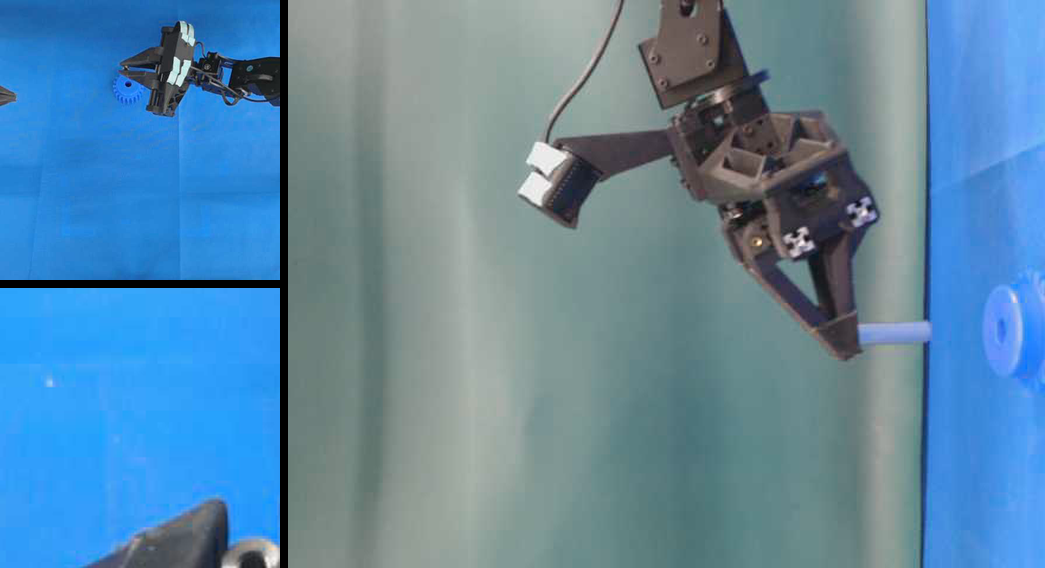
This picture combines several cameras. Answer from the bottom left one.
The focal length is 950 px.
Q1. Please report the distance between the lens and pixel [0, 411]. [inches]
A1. 13.6 inches

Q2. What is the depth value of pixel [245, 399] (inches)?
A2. 13.9 inches

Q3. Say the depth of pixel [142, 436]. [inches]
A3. 13.4 inches

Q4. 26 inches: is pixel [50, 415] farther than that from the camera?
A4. No

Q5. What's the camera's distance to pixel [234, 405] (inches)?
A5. 13.8 inches

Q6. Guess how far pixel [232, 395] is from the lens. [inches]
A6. 13.9 inches

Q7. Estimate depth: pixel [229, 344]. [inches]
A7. 14.6 inches

